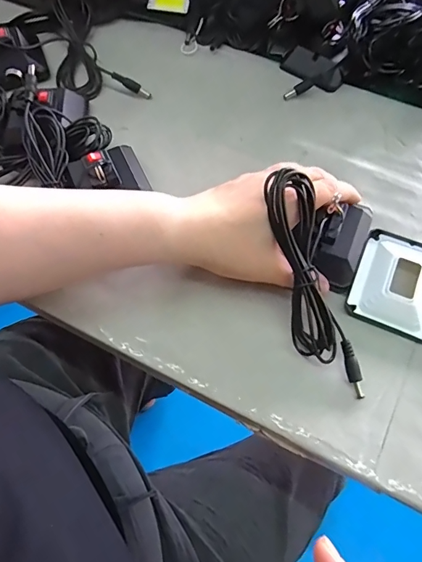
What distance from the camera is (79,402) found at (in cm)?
40.1

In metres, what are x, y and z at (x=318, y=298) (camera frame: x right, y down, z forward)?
(0.074, 0.012, 0.291)

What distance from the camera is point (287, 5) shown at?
425 millimetres

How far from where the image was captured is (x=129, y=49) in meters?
0.456

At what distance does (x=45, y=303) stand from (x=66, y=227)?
0.277ft

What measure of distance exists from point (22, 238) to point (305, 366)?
20.8 cm

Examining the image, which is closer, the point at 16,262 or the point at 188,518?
the point at 16,262

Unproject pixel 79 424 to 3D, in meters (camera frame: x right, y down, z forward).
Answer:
(-0.113, 0.124, 0.367)

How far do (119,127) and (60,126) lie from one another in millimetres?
59

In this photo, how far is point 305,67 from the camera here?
0.427m

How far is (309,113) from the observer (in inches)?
16.38

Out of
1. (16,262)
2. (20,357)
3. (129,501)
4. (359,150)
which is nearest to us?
(16,262)

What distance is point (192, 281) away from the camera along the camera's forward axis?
1.103 ft

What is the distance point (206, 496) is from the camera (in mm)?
434

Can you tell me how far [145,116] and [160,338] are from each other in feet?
0.741

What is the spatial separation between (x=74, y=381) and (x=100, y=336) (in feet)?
0.548

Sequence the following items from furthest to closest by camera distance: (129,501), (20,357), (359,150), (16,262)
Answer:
(20,357)
(359,150)
(129,501)
(16,262)

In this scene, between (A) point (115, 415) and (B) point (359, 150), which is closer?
(B) point (359, 150)

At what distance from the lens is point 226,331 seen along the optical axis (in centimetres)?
32.1

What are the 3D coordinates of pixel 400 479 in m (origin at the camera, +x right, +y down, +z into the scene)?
(0.122, 0.127, 0.272)

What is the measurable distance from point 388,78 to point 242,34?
0.160m

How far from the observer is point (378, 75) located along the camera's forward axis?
0.431 metres

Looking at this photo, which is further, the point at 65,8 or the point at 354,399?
the point at 65,8
